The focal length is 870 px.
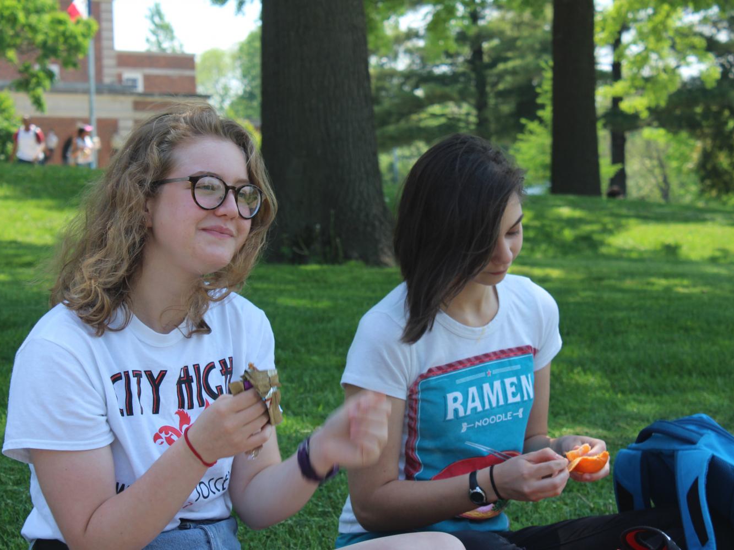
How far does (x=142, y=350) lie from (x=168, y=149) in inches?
18.5

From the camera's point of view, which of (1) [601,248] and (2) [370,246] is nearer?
(2) [370,246]

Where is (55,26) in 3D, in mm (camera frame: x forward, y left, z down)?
(18044, 6477, -5167)

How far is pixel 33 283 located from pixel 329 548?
1.35 m

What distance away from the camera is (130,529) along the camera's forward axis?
1.75 m

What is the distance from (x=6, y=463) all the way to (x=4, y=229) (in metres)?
7.90

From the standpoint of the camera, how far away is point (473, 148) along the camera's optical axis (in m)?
2.42

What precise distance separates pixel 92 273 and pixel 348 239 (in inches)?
270

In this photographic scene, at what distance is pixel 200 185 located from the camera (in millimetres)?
2003

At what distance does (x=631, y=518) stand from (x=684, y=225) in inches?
480

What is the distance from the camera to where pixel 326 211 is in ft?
28.7

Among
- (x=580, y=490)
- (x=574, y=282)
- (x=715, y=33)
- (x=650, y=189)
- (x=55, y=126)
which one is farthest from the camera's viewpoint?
(x=650, y=189)

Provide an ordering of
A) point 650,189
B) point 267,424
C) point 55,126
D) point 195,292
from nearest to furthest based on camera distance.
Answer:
point 267,424 → point 195,292 → point 55,126 → point 650,189

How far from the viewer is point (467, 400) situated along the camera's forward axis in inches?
92.3

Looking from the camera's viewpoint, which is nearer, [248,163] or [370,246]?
[248,163]

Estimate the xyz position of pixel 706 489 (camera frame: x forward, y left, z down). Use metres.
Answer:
(2.38, -0.93, 0.59)

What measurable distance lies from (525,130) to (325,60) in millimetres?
22378

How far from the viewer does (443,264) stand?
7.79 ft

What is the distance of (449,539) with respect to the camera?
2020 mm

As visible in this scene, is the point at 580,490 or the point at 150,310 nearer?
the point at 150,310

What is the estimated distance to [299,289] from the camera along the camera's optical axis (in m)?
7.42

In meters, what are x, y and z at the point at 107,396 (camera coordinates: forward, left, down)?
(1.88, 0.56, 0.26)

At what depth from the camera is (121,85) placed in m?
48.4
